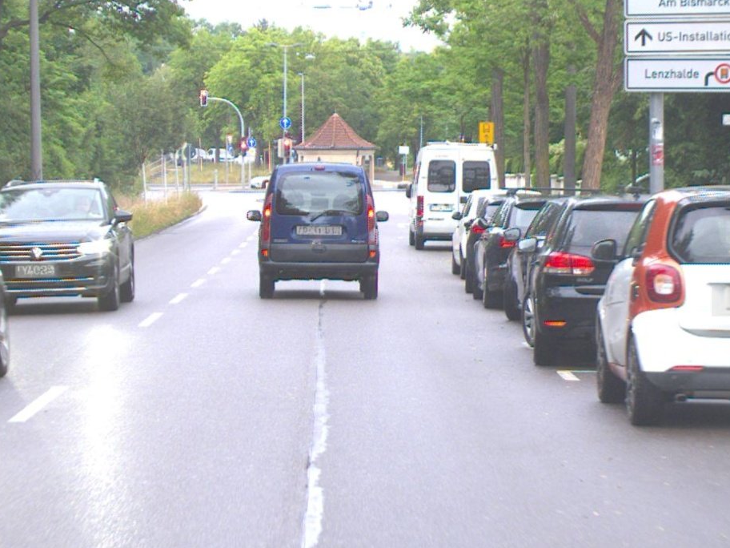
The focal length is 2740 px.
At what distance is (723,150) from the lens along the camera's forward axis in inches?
2525

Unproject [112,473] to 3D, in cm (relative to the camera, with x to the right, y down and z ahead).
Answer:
(-135, 105, 1464)

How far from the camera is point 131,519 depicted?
12.4 metres

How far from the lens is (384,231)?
36.0m

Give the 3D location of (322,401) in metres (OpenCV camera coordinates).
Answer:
(-0.30, 0.87, 18.98)

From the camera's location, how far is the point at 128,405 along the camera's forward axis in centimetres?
1858

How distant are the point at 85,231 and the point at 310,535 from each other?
2219 cm

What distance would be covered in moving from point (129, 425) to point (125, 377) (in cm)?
381

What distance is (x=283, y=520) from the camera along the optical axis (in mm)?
12418

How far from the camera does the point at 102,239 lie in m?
33.7

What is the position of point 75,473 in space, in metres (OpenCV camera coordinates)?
(-1.55, 1.06, 14.68)

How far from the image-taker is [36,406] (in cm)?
1852

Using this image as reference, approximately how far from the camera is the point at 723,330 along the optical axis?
1736cm

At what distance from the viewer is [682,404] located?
17.4 metres

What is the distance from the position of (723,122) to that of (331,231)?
26863mm
